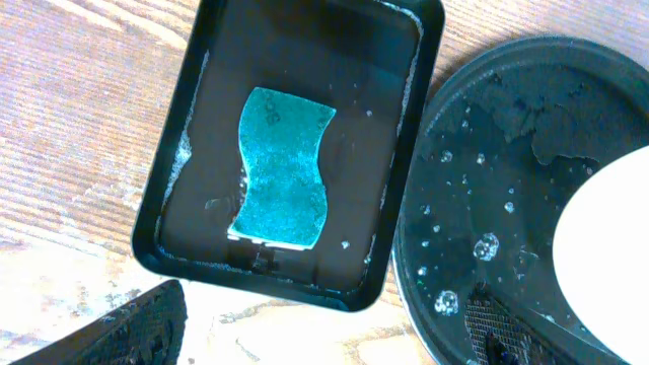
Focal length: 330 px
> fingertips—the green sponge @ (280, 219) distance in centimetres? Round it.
18
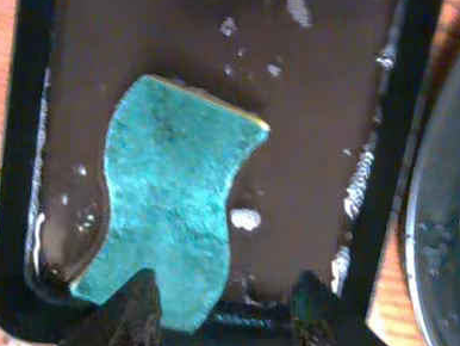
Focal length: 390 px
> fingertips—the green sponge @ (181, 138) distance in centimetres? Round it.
10
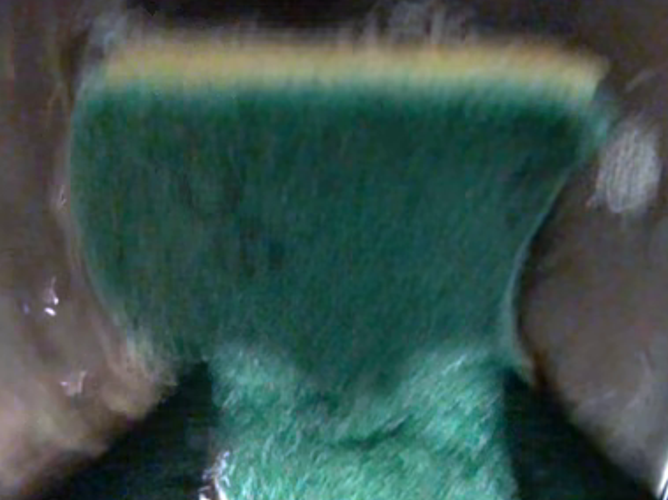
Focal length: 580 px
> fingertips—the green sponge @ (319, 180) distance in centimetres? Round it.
4
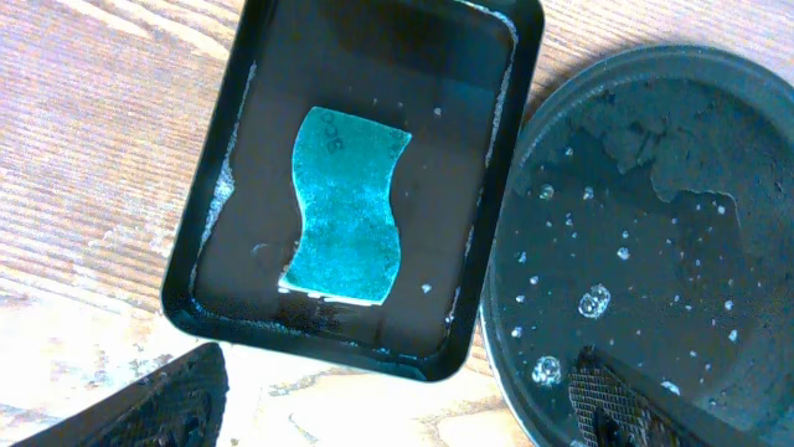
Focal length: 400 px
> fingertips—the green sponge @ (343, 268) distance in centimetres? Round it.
18
